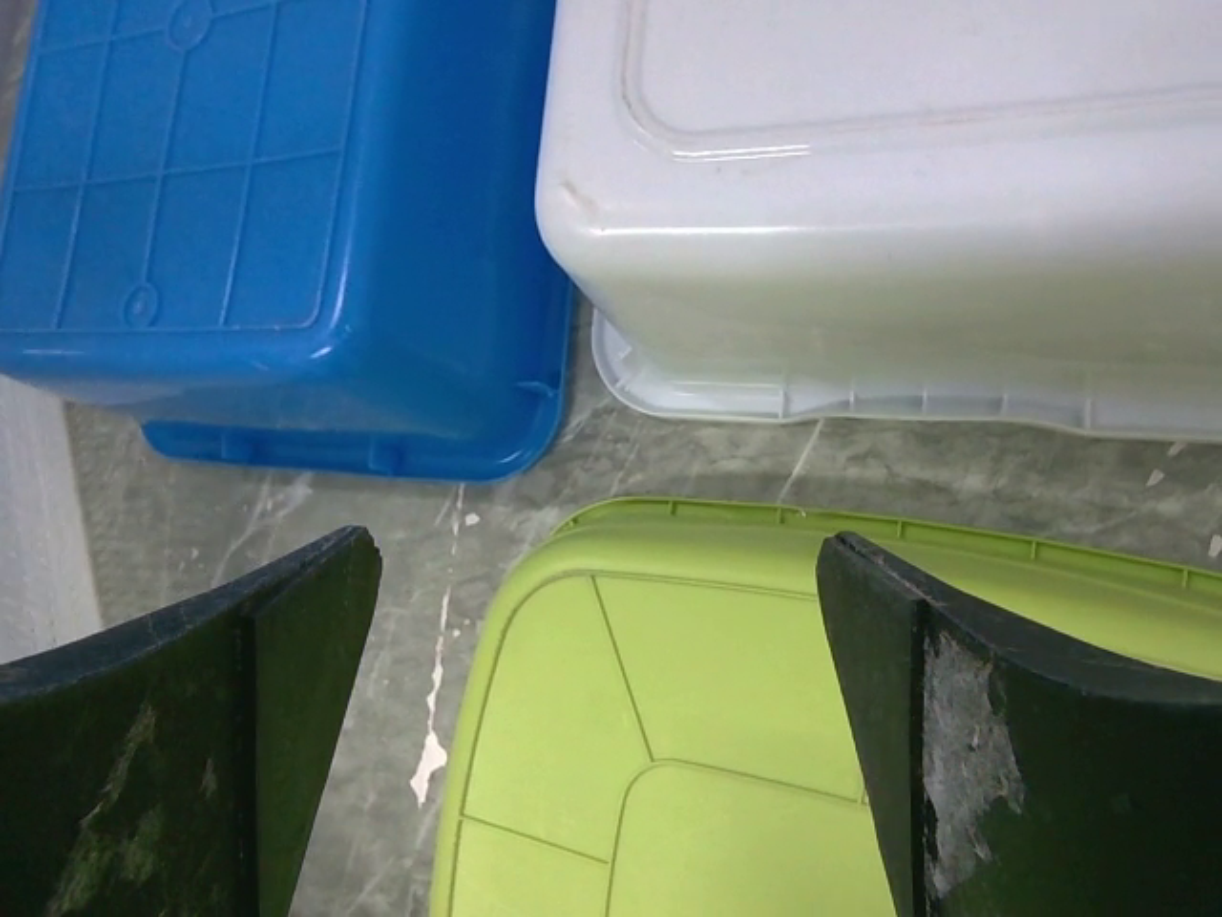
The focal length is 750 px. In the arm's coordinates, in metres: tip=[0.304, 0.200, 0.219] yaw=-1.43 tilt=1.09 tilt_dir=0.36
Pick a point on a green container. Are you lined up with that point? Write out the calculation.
Green container: pixel (655, 759)
Going straight down, the gripper lands at: (758, 556)
Offset right in the picture ≈ -0.038 m
Offset up in the picture ≈ -0.073 m
Picture right, in the arm's axes = (cos(yaw), sin(yaw)) = (cos(-1.43), sin(-1.43)) = (0.140, -0.990)
Picture up, in the arm's axes = (-sin(yaw), cos(yaw)) = (0.990, 0.140)
Move = offset right × picture right + offset up × picture up = -0.038 × (0.140, -0.990) + (-0.073) × (0.990, 0.140) = (-0.078, 0.027) m
Target = tip + move = (0.304, 0.200) + (-0.078, 0.027) = (0.226, 0.227) m
Distance to move = √((-0.078)² + 0.027²) = 0.083 m
Lined up (within 0.02 m)? 0.083 ≥ 0.02, so no
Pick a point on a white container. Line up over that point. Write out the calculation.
White container: pixel (936, 209)
Going straight down, the gripper lands at: (758, 556)
Offset right in the picture ≈ 0.065 m
Offset up in the picture ≈ 0.089 m
Picture right, in the arm's axes = (cos(yaw), sin(yaw)) = (cos(-1.43), sin(-1.43)) = (0.140, -0.990)
Picture up, in the arm's axes = (-sin(yaw), cos(yaw)) = (0.990, 0.140)
Move = offset right × picture right + offset up × picture up = 0.065 × (0.140, -0.990) + 0.089 × (0.990, 0.140) = (0.097, -0.052) m
Target = tip + move = (0.304, 0.200) + (0.097, -0.052) = (0.401, 0.148) m
Distance to move = √(0.097² + (-0.052)²) = 0.110 m
Lined up to begin with (within 0.02 m)? 0.110 ≥ 0.02, so no
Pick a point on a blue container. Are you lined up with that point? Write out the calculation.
Blue container: pixel (273, 253)
Going straight down, the gripper lands at: (758, 556)
Offset right in the picture ≈ -0.186 m
Offset up in the picture ≈ 0.122 m
Picture right, in the arm's axes = (cos(yaw), sin(yaw)) = (cos(-1.43), sin(-1.43)) = (0.140, -0.990)
Picture up, in the arm's axes = (-sin(yaw), cos(yaw)) = (0.990, 0.140)
Move = offset right × picture right + offset up × picture up = -0.186 × (0.140, -0.990) + 0.122 × (0.990, 0.140) = (0.095, 0.201) m
Target = tip + move = (0.304, 0.200) + (0.095, 0.201) = (0.399, 0.401) m
Distance to move = √(0.095² + 0.201²) = 0.222 m
Lined up (within 0.02 m)? 0.222 ≥ 0.02, so no
